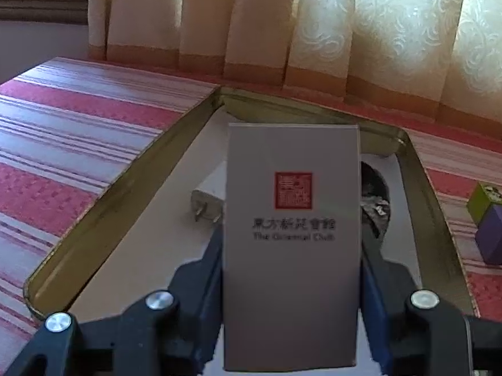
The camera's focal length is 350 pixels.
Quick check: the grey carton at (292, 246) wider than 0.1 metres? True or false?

False

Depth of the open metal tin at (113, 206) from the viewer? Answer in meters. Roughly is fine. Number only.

0.17

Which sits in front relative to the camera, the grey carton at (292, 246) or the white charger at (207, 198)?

grey carton

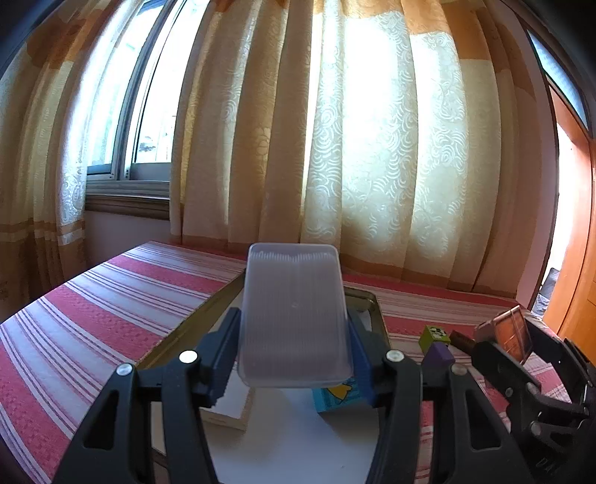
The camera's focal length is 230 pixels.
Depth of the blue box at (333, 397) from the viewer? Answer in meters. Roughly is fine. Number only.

0.15

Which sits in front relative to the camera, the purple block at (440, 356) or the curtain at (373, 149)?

purple block

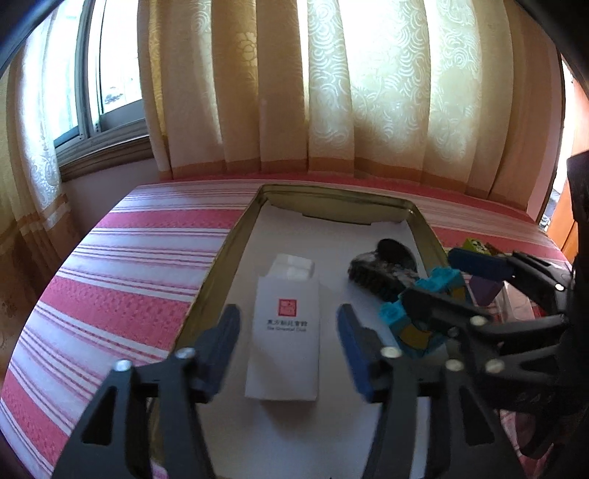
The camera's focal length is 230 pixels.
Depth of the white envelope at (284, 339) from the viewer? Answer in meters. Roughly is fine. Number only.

0.12

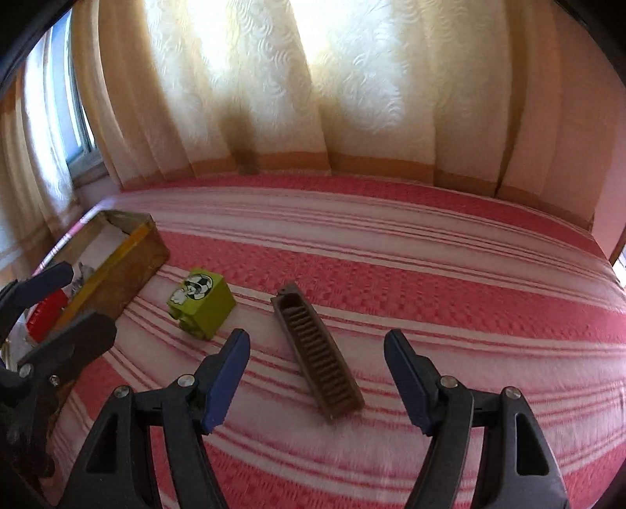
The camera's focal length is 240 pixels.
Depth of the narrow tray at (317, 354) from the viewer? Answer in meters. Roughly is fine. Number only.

0.12

